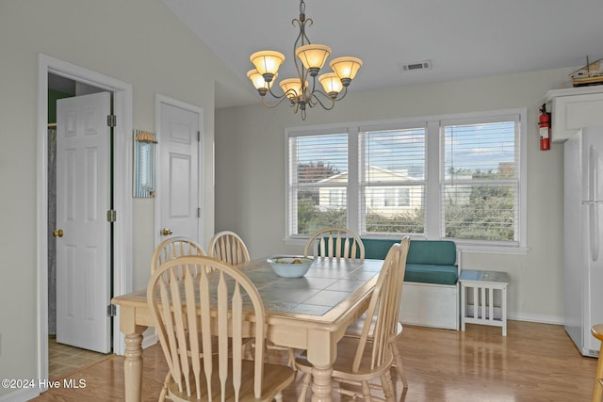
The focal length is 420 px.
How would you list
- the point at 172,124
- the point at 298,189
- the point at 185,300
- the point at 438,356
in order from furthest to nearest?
the point at 298,189, the point at 172,124, the point at 438,356, the point at 185,300

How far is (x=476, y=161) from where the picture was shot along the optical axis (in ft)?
14.5

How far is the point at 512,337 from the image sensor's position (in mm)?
3742

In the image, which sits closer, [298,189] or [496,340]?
[496,340]

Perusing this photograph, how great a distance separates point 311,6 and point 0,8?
2.25m

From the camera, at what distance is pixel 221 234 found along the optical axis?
9.87 ft

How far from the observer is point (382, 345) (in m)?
2.03

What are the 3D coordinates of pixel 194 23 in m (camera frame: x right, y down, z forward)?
(-1.02, -1.70, 4.00)

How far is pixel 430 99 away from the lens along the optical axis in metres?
4.58

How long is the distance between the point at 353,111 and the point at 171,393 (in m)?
3.87

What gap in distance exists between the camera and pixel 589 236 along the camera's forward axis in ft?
10.5

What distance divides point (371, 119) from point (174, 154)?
2263 millimetres

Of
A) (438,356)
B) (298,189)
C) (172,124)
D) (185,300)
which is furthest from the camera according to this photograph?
(298,189)

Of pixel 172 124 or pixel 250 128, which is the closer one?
pixel 172 124

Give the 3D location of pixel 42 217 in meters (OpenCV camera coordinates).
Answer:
(-1.68, 0.11, 2.72)

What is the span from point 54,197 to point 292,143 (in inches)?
105

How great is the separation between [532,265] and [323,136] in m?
2.67

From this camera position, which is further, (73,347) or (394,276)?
(73,347)

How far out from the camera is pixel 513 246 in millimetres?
4250

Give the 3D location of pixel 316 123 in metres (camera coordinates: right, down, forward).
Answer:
(0.18, -0.94, 5.11)

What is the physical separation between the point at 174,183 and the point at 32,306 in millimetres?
1582

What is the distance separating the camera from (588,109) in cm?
360

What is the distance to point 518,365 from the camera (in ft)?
10.1
